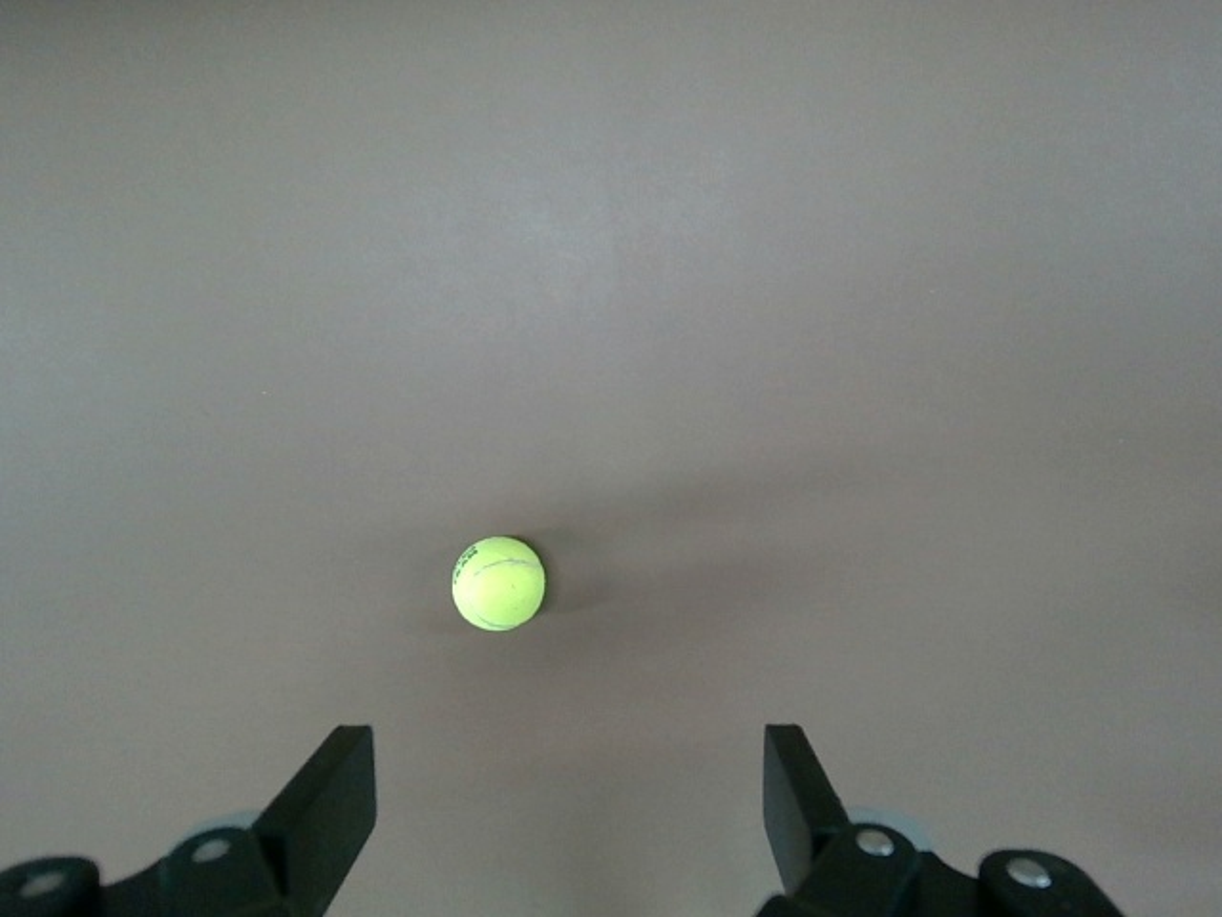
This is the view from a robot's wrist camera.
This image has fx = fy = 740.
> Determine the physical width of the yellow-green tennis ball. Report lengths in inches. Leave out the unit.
2.5
